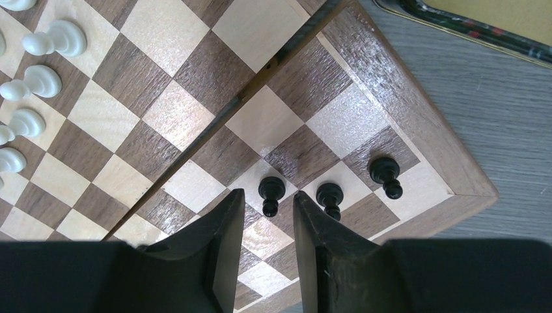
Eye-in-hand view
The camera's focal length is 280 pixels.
what depth is the board at pixel (338, 110) at
Answer in mm. No need to be exact. Leave out the unit.

139

what depth is the tiny black pawn at pixel (271, 186) at
Answer in mm. No need to be exact. Leave out the unit.

160

To grasp the tiny black pawn at pixel (271, 186), what opening width is needed in mm? No need to be exact. Leave out the unit.

12

